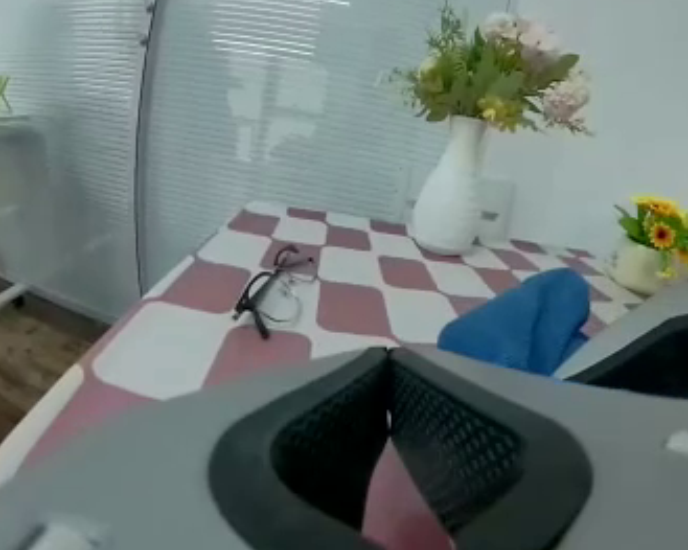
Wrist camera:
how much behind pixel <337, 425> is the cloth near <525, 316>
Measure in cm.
7.2 cm
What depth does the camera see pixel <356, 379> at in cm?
9.2 cm
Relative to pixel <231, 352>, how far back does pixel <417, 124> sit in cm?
57.0 cm
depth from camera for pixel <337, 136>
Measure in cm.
82.7 cm
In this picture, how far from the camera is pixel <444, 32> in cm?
30.5 cm
